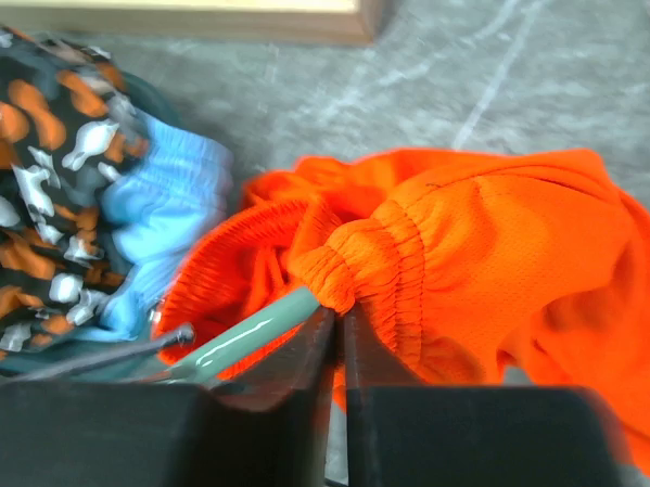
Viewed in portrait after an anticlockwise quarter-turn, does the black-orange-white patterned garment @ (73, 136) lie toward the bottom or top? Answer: Bottom
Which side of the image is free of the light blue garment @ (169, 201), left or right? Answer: Right
